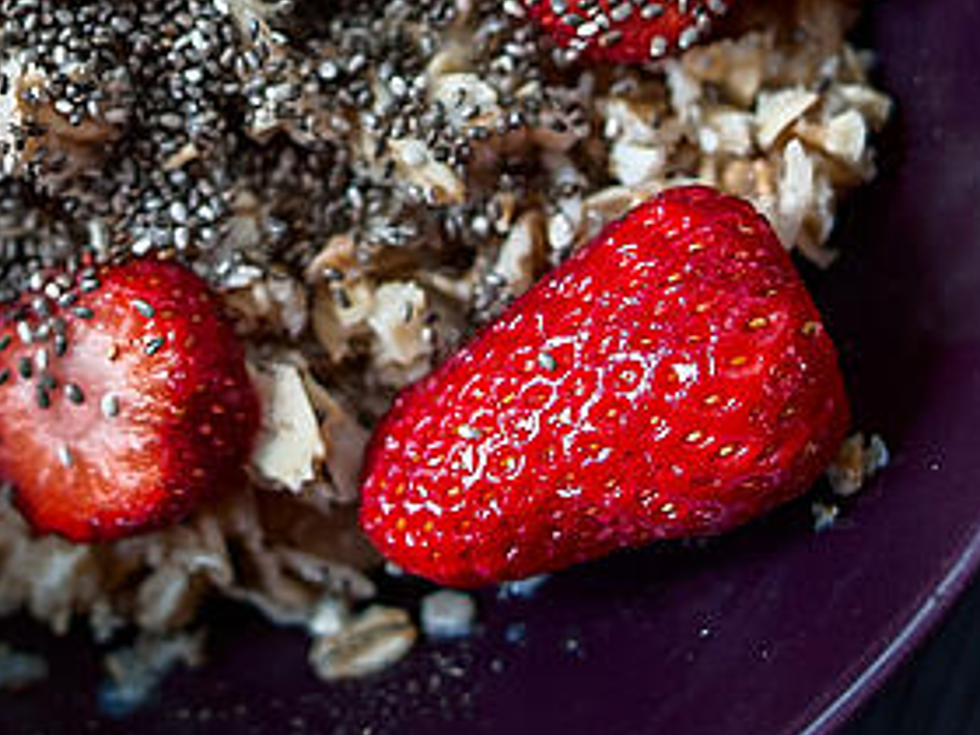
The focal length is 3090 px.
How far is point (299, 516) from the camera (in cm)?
23.9
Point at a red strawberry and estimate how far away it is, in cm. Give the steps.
Position in the image: (614, 404)
Edges: (369, 537), (810, 299)
Span in the image = √((810 - 369)² + (537 - 299)²) = 501 px
Real span ≈ 3.6 cm
Distance from the camera = focal length × real span / span in the image = 3090 × 3.6 / 501 = 22.2 cm
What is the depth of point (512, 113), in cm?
23.4
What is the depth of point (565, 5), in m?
0.23
